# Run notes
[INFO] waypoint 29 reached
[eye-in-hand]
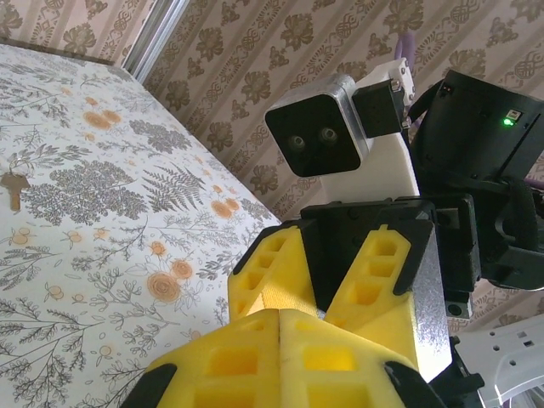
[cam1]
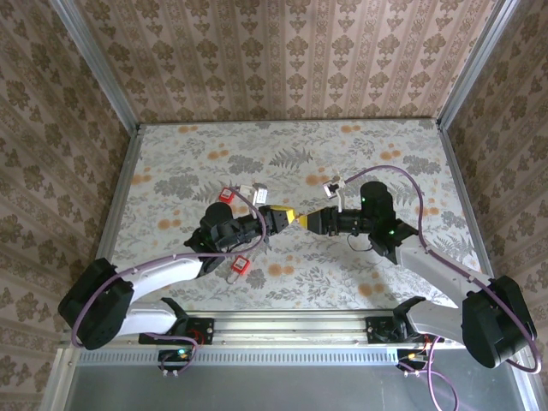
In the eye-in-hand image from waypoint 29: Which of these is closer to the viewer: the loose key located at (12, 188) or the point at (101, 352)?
point at (101, 352)
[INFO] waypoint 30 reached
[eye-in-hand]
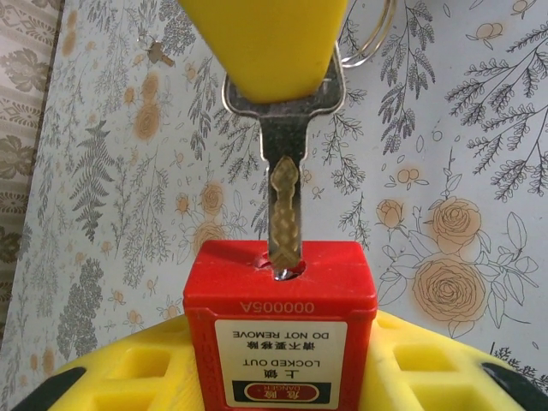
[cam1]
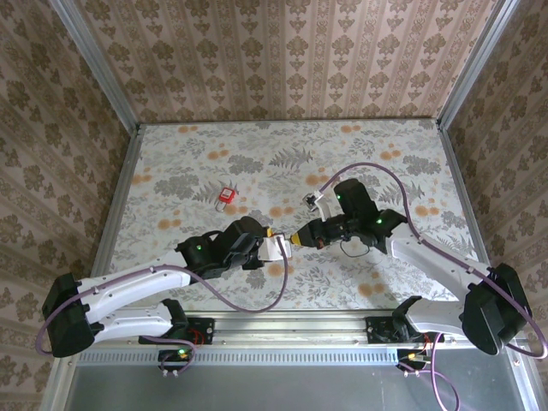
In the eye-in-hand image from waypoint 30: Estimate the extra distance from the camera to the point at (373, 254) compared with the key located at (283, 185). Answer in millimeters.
157
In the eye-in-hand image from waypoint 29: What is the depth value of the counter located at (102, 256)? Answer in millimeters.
344
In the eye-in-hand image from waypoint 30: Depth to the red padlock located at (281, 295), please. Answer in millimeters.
63
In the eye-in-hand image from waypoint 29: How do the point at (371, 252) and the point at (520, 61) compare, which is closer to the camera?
point at (371, 252)
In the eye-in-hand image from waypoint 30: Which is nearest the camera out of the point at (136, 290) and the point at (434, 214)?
point at (434, 214)
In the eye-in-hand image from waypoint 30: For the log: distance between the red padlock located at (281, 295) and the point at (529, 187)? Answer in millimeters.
185
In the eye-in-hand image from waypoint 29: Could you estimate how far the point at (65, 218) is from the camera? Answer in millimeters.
348
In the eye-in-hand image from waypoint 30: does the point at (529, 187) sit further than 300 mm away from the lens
nope
